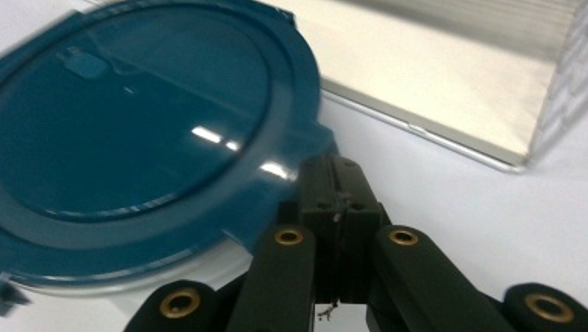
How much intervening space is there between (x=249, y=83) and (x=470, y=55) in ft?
0.535

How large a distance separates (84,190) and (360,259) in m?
0.079

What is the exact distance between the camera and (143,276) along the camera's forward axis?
8.3 cm

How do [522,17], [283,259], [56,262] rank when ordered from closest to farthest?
[283,259], [56,262], [522,17]

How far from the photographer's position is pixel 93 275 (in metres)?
0.082

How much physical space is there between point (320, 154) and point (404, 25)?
179mm

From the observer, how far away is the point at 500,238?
164 millimetres

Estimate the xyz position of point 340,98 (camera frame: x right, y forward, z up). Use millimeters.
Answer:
(30, 216, 43)

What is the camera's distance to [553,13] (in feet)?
0.764

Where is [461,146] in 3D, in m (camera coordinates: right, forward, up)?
(0.094, 0.190, 0.011)

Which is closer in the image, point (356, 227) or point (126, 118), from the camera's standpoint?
point (356, 227)

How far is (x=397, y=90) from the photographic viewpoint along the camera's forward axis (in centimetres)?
20.2

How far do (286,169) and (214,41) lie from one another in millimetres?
82

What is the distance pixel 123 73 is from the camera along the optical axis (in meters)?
0.134

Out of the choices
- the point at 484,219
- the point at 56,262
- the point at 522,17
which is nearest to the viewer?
the point at 56,262

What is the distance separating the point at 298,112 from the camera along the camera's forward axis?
108 mm

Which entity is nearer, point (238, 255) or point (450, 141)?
point (238, 255)

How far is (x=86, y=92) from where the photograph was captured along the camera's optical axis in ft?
0.417

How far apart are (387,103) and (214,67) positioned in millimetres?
108

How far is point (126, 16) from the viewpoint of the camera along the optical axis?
0.541ft

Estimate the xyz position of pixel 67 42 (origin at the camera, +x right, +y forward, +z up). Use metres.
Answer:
(-0.104, 0.153, 0.057)

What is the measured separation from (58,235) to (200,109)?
5.5cm

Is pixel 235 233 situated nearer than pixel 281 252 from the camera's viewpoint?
No
